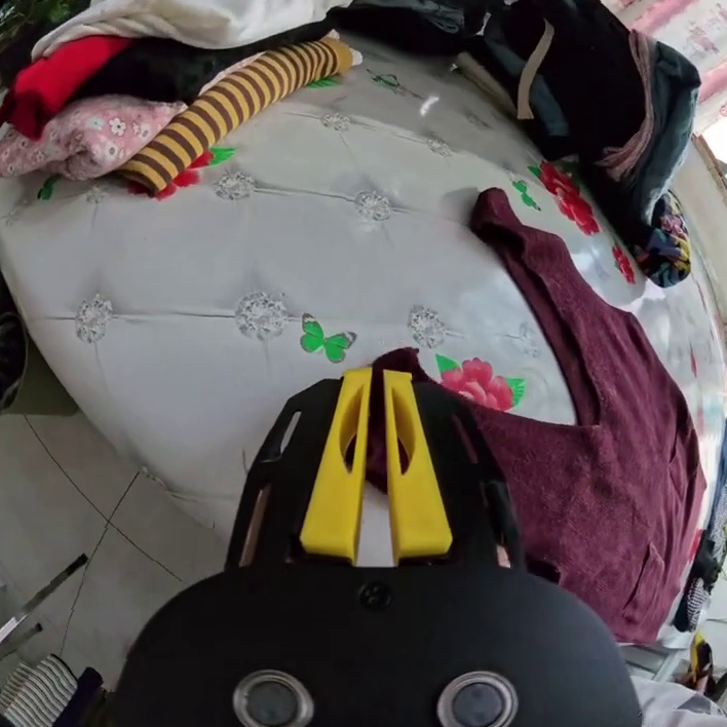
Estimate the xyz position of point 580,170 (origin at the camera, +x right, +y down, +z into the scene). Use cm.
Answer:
(44.6, -41.0, 41.8)

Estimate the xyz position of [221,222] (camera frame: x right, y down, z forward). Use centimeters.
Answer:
(-11.4, -11.2, 20.1)

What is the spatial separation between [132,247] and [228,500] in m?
0.200

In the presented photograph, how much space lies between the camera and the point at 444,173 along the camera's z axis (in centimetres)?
28.5

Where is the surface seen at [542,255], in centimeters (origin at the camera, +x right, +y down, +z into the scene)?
(20.6, -12.8, 28.3)

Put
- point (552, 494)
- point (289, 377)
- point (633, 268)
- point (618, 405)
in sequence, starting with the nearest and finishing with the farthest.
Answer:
point (289, 377)
point (552, 494)
point (618, 405)
point (633, 268)

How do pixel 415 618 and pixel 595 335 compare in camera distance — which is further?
pixel 595 335

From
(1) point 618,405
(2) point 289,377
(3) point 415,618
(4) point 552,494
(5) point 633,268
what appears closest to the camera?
(3) point 415,618

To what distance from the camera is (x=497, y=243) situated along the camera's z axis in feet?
0.920

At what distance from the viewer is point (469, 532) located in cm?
6.0

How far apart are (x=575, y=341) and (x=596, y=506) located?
0.200 metres

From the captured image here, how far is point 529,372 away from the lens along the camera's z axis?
0.262 m

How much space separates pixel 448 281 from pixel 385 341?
8.9cm

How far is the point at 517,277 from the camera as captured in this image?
0.913 feet

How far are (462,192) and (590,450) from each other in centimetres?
33.0

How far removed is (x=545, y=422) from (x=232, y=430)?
276 millimetres

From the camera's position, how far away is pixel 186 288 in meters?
0.183

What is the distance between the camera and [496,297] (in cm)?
26.7

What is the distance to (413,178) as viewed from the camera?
269mm

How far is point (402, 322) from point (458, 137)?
30.7cm

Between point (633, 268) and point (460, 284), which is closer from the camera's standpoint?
point (460, 284)

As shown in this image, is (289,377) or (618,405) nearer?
(289,377)

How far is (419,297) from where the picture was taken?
24.0 cm
